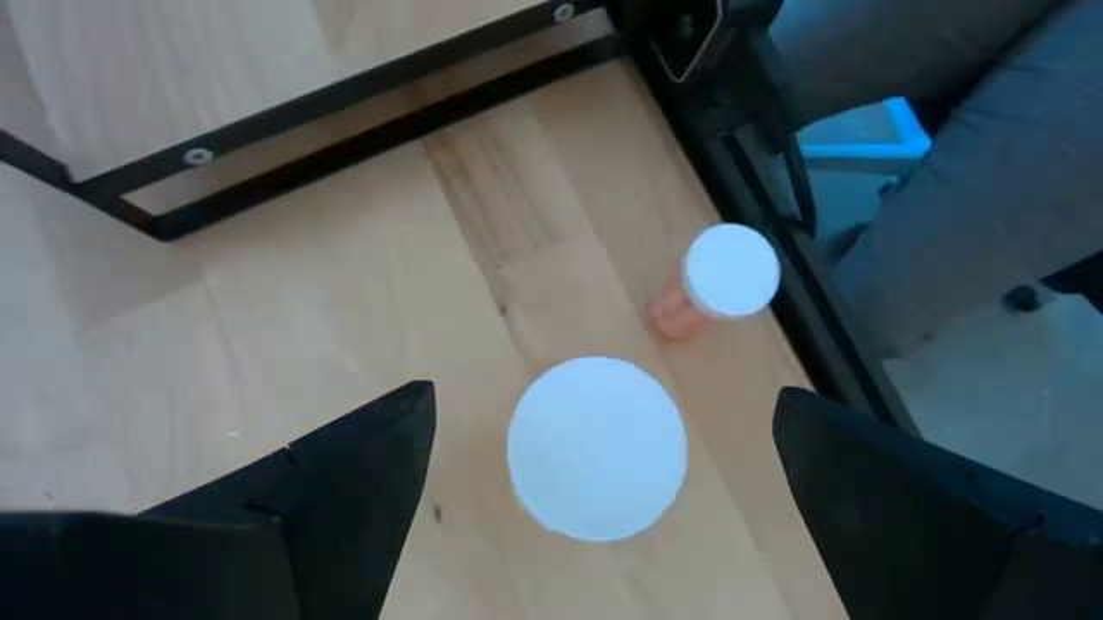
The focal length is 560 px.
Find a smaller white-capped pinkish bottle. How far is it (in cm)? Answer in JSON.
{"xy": [716, 283], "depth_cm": 15.2}
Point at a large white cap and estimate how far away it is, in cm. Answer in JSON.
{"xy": [597, 446], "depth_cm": 13.7}
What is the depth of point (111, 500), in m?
0.189
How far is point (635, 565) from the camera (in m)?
0.196
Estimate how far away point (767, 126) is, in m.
0.203
